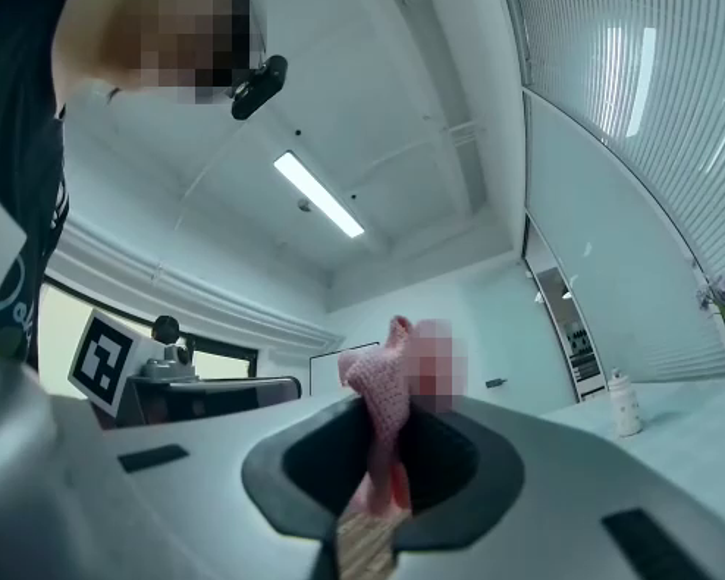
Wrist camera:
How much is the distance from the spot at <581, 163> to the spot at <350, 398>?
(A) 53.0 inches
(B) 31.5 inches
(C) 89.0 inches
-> (A)
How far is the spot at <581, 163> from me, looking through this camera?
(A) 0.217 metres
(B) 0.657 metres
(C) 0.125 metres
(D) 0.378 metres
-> (B)
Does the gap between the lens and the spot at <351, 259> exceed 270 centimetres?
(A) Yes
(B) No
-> (A)
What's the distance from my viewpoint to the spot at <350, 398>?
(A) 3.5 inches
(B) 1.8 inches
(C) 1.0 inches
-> (A)
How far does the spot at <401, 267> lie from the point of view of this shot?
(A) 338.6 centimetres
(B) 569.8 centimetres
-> (A)
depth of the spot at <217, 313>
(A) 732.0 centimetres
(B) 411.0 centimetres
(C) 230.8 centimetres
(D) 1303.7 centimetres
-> (C)
